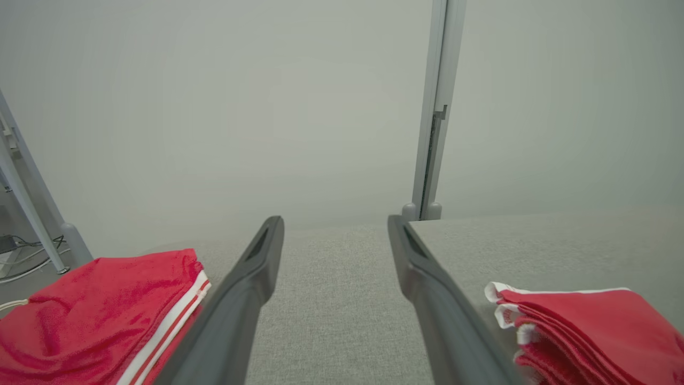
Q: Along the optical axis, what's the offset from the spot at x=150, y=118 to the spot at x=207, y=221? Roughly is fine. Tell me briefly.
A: Roughly 14 centimeters farther from the camera.
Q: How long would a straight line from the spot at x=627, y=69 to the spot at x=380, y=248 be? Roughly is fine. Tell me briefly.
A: Around 81 centimeters, point to point.
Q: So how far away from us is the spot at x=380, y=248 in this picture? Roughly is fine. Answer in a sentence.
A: It's roughly 36 centimeters from the lens.
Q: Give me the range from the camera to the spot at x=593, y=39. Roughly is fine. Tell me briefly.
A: Looks like 58 centimeters.
